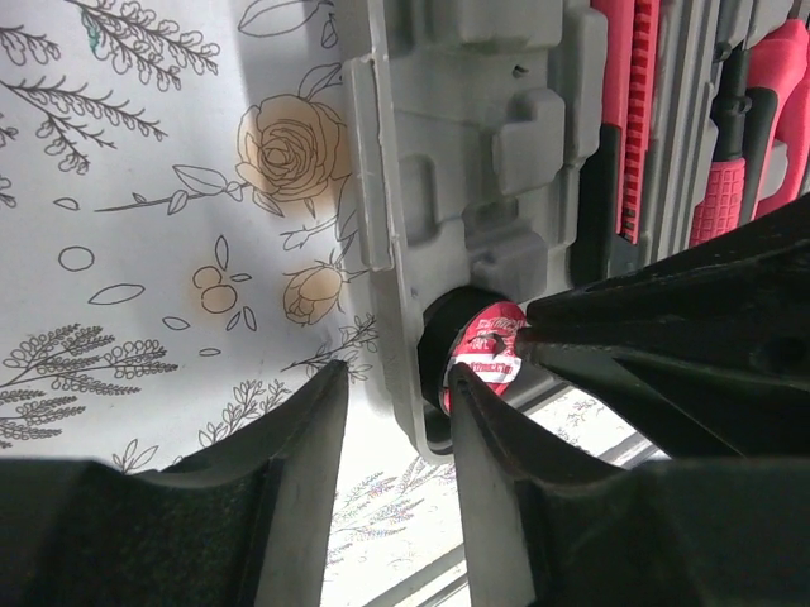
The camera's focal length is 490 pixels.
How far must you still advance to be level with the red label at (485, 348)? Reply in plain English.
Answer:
Ignoring sideways offset, the red label at (485, 348) is ahead of the fingertips along the tool axis by 0.008 m.
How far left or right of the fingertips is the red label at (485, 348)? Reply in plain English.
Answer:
The off-center distance of the red label at (485, 348) from the gripper centerline is 0.028 m to the right.
